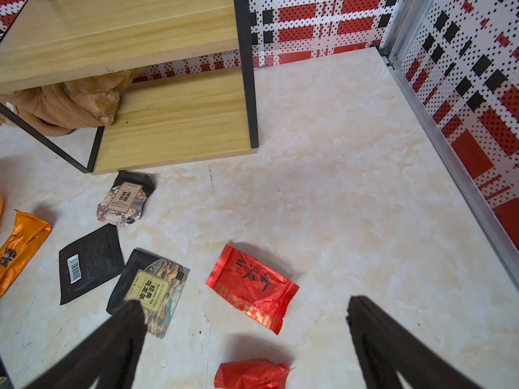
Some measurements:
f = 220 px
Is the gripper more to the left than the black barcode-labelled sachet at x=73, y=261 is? No.
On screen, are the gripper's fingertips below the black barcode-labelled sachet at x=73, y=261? Yes.
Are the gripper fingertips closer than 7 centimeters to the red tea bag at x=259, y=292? No.
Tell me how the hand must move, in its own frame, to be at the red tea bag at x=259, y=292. 17 millimeters right / 129 millimeters down / 121 millimeters forward.
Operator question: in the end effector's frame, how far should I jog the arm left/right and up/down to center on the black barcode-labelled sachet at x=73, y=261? 254 millimeters left / 141 millimeters down.
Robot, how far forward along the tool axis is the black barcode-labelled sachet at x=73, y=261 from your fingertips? ~180 millimeters.
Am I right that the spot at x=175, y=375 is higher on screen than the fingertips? No.
